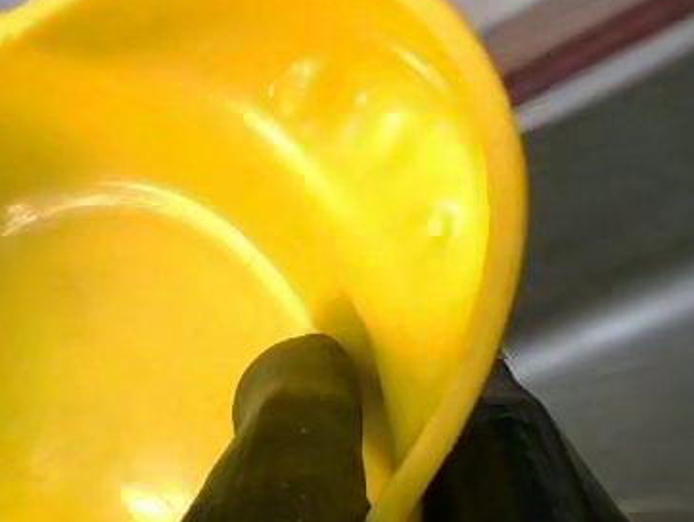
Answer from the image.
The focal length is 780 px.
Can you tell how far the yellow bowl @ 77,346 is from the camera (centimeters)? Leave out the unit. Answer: 11.7
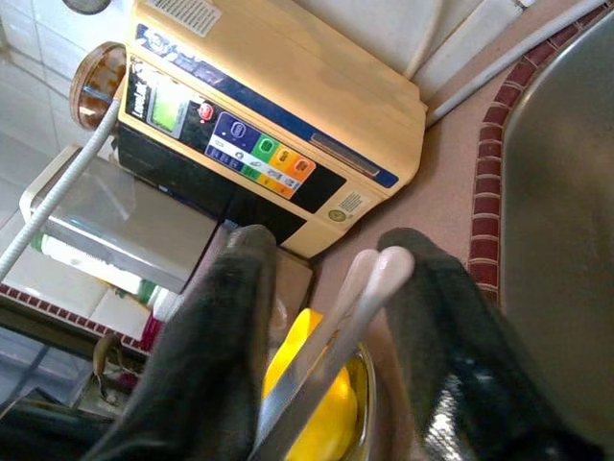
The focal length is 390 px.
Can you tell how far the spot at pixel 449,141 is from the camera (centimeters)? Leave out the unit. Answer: 35.3
